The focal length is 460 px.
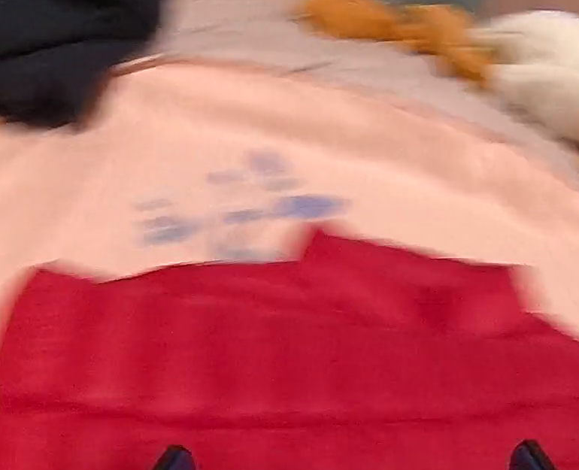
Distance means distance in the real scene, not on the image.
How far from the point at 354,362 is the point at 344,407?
2.9 cm

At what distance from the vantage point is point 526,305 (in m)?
0.33

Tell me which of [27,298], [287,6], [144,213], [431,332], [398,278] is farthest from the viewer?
[287,6]

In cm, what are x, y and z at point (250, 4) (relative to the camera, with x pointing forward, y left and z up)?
(75.8, 8.0, 41.7)

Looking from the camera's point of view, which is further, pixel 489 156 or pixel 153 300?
pixel 489 156

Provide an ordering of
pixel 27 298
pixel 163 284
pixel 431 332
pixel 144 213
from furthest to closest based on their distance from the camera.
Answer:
pixel 144 213, pixel 431 332, pixel 163 284, pixel 27 298

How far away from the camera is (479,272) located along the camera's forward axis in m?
0.34

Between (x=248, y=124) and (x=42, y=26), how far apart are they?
0.25m

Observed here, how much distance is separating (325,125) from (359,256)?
210 millimetres

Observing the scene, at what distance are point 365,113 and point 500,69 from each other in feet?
0.90

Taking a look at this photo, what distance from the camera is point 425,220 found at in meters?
0.45

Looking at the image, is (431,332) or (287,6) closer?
(431,332)

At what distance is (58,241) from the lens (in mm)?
317

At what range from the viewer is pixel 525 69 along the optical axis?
1.937ft

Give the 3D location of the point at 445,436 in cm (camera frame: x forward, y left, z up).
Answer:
(22.5, -8.4, -10.9)

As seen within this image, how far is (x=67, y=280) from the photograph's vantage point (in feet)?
0.70

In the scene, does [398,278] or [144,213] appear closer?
[398,278]

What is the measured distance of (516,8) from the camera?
1.03 metres

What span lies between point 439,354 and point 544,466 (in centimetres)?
19.6

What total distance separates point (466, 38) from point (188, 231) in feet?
1.90

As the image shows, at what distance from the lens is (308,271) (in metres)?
0.30

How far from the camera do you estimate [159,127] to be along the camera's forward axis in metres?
0.47

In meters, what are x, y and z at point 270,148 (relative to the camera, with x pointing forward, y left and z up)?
(0.484, 0.021, 0.091)
